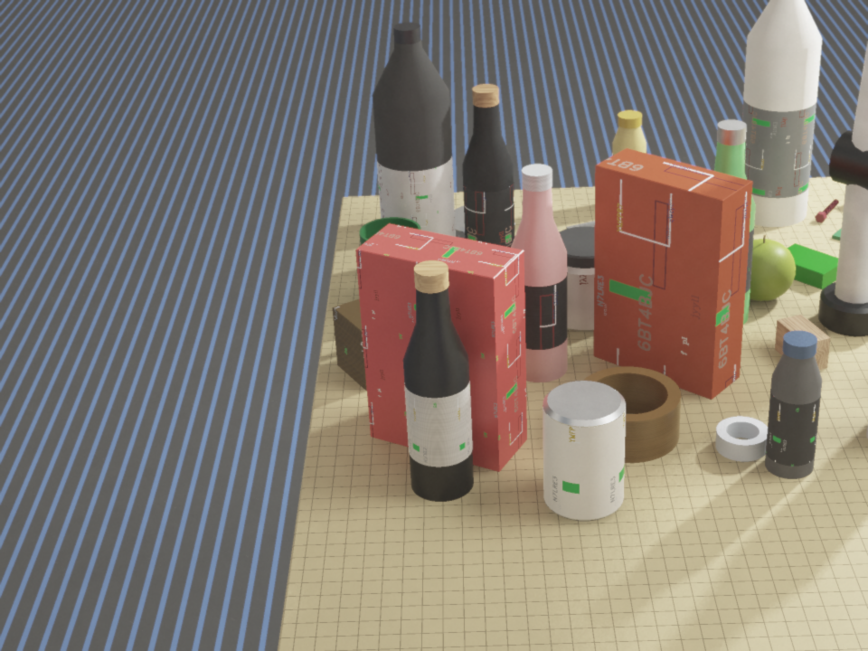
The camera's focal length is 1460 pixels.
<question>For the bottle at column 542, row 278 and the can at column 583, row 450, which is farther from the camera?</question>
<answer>That's the bottle.</answer>
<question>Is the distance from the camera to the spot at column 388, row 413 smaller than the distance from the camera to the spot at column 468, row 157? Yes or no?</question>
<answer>Yes</answer>
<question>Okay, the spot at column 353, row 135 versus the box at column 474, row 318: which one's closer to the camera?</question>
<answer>The box at column 474, row 318 is closer.</answer>
